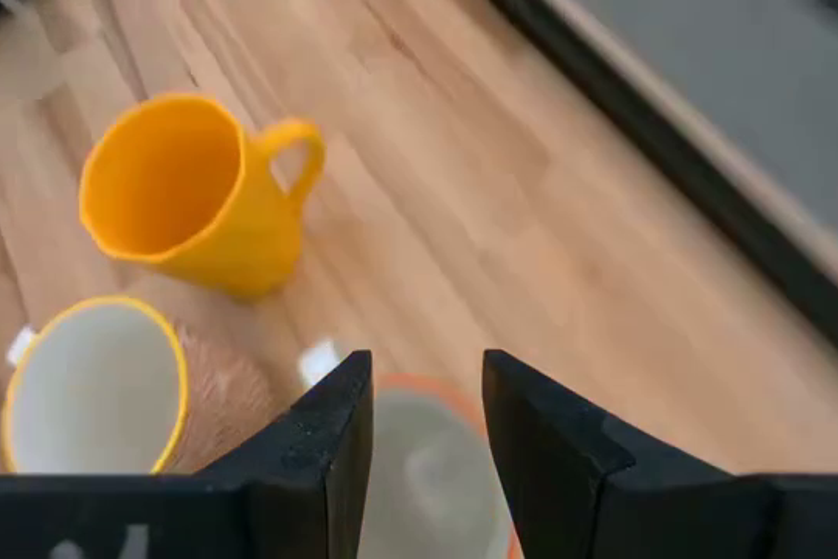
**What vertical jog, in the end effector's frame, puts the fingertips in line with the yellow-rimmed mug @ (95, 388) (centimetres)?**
6.3 down

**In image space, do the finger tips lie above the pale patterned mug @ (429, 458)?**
yes

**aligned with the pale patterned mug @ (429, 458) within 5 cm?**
no

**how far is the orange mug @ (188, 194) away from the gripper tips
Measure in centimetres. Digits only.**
24.5

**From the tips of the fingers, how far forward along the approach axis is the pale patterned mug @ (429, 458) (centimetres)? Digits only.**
12.1

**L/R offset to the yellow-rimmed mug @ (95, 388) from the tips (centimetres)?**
13.6 to the left

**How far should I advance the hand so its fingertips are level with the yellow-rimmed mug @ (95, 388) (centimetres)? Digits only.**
9.0

